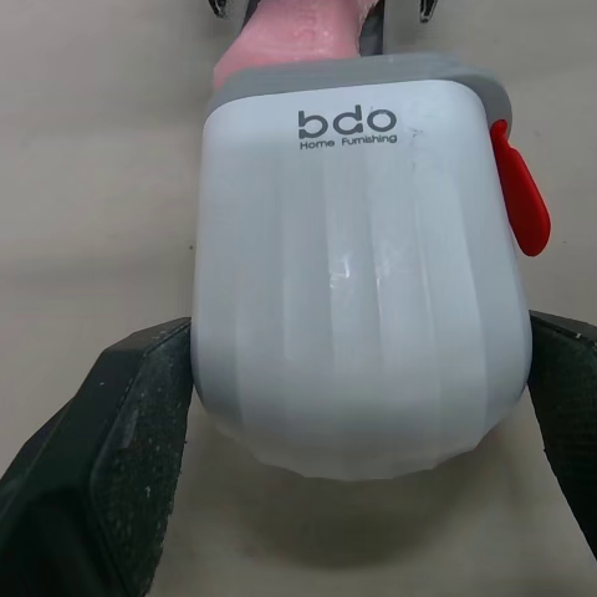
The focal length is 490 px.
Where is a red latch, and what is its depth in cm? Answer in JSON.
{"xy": [522, 200], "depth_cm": 10.7}
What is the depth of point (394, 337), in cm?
7.7
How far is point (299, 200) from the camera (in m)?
0.089
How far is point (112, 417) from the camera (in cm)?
6.1
